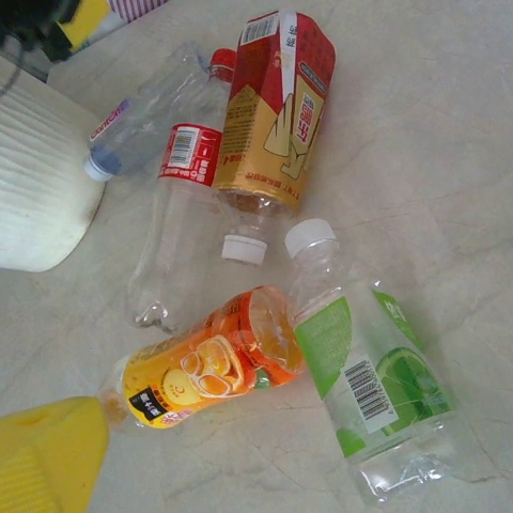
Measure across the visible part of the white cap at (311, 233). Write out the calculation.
Real size: about 3.1 cm
Edges: (286, 244), (329, 226)
Size in pixels = sqrt((329 - 286)^2 + (244 - 226)^2) = 47 px
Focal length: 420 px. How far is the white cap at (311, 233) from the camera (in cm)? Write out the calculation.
Distance = focal length * real size / size in pixels = 420 * 3.1 / 47 = 27.7 cm
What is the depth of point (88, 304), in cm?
45.5
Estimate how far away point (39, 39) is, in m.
0.324
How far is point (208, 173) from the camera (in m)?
0.331
